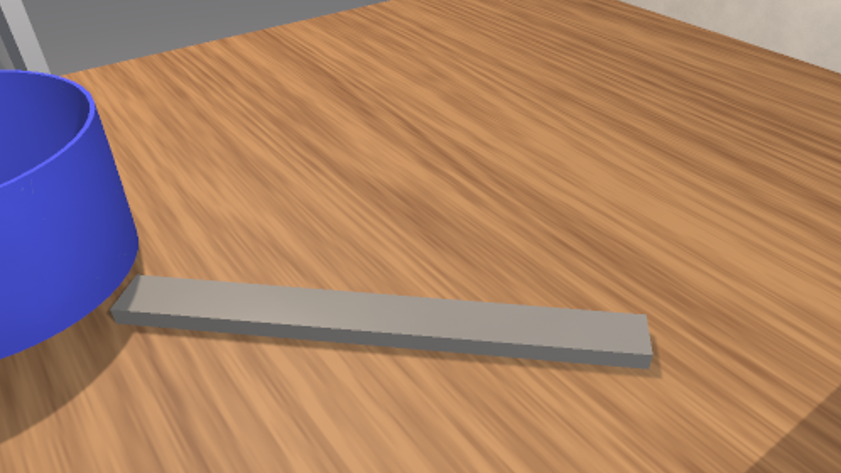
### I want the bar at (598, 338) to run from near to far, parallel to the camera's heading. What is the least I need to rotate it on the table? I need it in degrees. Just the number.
80

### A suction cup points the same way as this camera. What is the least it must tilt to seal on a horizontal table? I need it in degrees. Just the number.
53

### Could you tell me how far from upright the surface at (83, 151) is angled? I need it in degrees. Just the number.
0

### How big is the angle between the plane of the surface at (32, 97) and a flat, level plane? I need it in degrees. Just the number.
89

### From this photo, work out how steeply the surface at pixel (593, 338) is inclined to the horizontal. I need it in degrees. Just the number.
0

